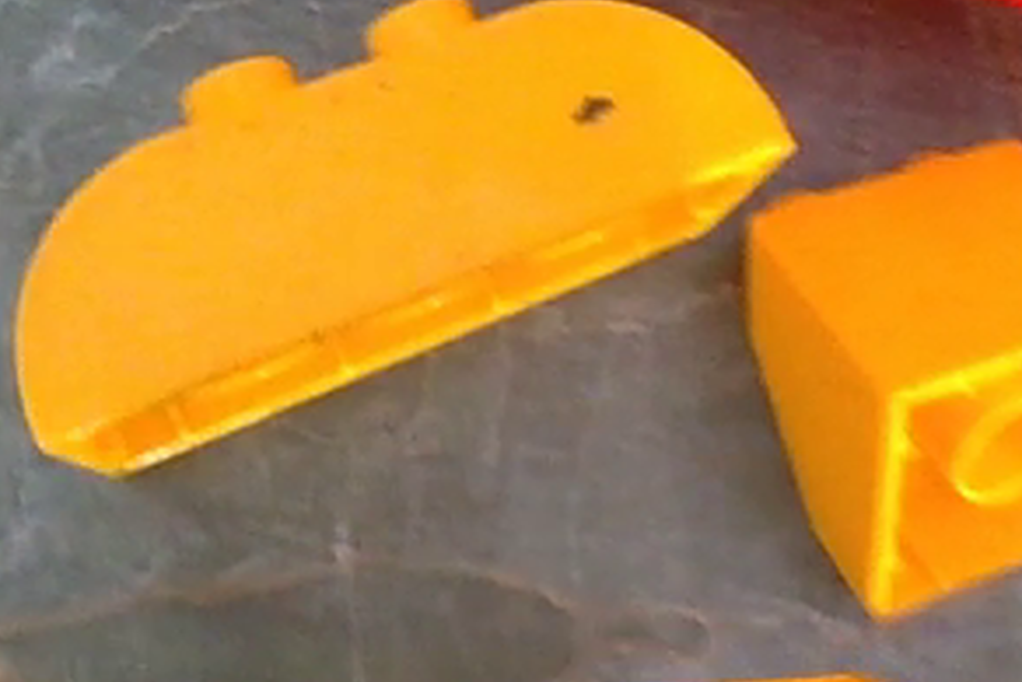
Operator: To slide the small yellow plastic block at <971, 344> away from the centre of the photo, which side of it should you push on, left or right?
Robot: left
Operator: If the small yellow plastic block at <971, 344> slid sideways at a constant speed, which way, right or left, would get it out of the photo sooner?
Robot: right
